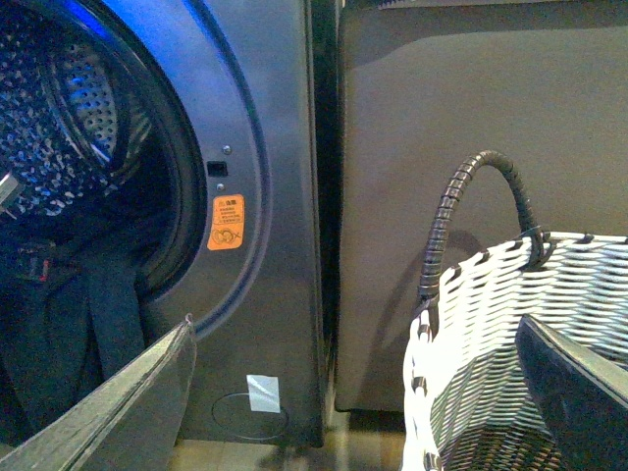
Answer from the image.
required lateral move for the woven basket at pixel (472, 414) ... Right
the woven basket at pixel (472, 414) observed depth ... 412 mm
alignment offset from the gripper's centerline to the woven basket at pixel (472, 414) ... Right by 159 mm, down by 297 mm
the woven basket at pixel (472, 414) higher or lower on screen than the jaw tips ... Lower
